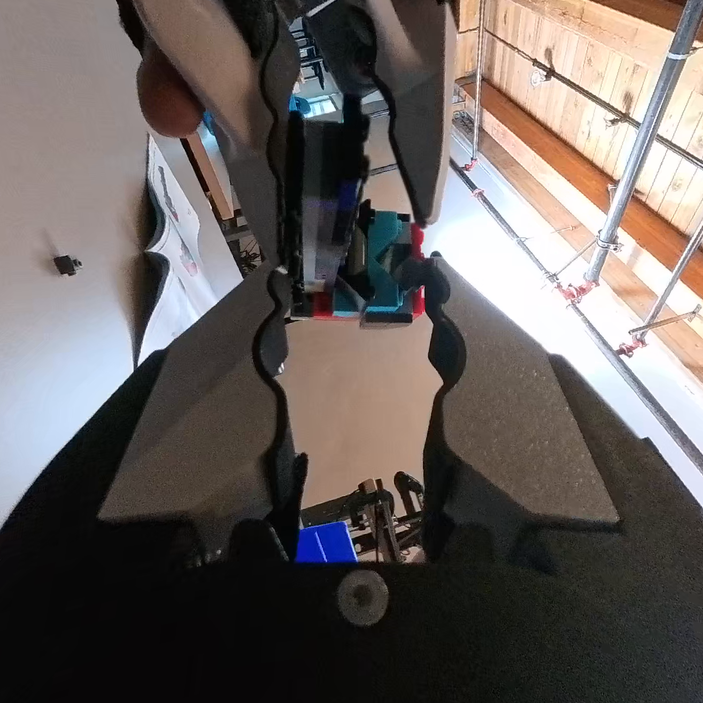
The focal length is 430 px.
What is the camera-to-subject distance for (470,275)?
3704 millimetres

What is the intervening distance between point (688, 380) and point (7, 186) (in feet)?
11.643

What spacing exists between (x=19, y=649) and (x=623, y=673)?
66 millimetres

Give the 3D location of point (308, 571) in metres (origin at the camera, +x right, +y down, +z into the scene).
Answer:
(-0.005, 0.026, 0.057)

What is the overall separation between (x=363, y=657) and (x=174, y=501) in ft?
0.113

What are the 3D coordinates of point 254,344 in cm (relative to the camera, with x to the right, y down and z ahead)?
(-2.1, -0.2, 9.5)

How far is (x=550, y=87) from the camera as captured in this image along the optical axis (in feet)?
11.826

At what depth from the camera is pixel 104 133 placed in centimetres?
34.9

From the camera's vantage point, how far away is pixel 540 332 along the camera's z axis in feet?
10.718

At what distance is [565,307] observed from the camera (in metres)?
3.274

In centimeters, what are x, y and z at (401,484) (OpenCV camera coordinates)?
(23.4, 59.3, 206.7)

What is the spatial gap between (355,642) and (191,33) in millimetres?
132

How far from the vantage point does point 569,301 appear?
3163 millimetres

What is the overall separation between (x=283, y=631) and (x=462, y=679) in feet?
0.064

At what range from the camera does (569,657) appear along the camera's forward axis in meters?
0.050

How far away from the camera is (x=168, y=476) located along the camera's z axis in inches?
2.79

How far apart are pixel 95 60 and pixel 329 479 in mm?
2763

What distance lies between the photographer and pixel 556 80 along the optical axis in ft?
11.347
